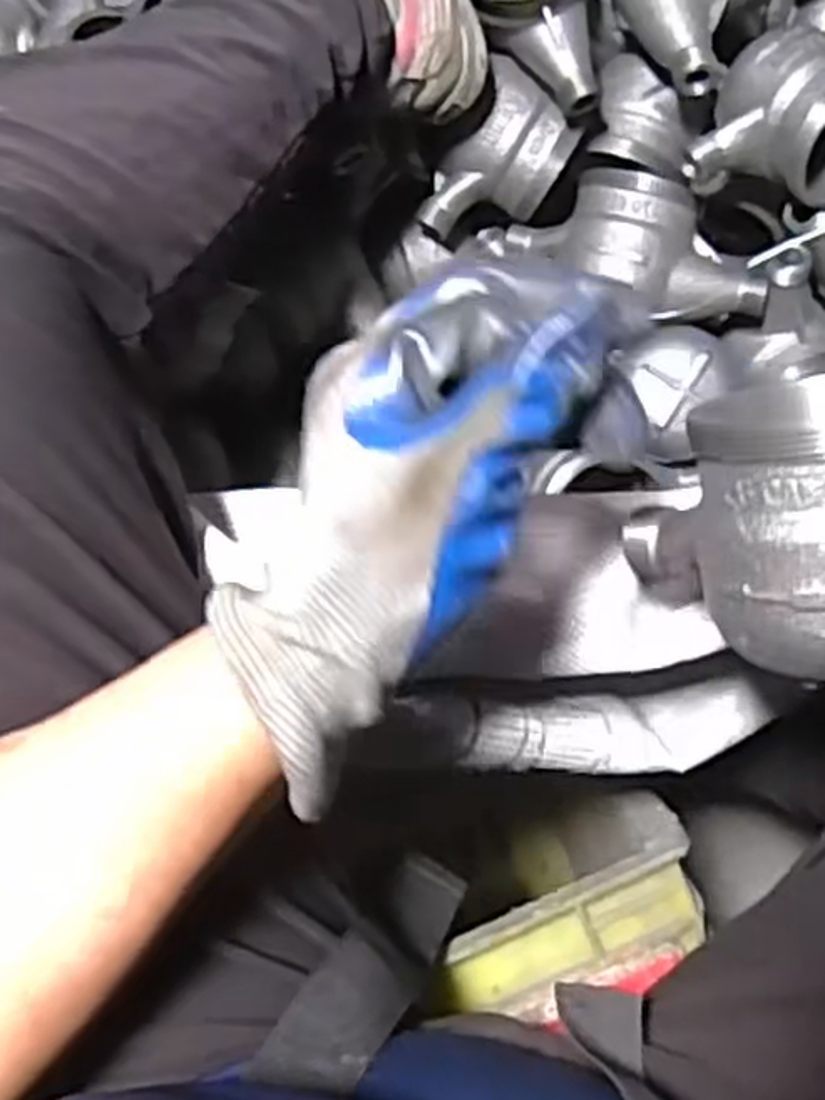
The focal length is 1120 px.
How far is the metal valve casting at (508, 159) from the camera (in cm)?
68.3
